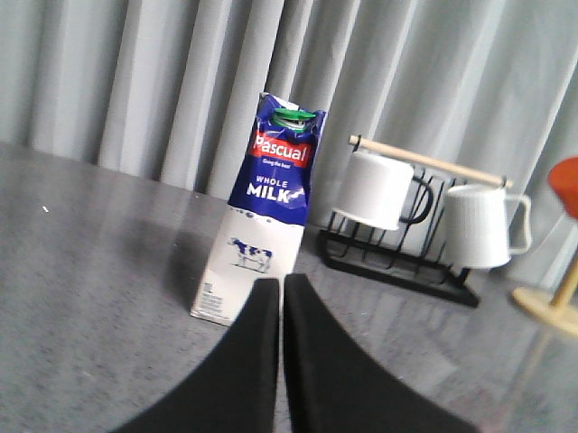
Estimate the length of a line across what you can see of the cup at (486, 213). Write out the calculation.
Physical size ≈ 11.0 cm
Edges: (486, 185), (488, 267)
Apparent size = sqrt((488 - 486)^2 + (267 - 185)^2) = 82 px
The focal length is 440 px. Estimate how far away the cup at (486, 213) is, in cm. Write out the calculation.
Depth = focal length * physical size / apparent size = 440 * 11.0 / 82 = 59.0 cm
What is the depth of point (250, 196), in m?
0.35
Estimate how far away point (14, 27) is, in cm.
71.2
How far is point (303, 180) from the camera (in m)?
0.37
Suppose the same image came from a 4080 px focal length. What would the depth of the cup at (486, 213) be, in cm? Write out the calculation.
Depth = focal length * physical size / apparent size = 4080 * 11.0 / 82 = 547.3 cm
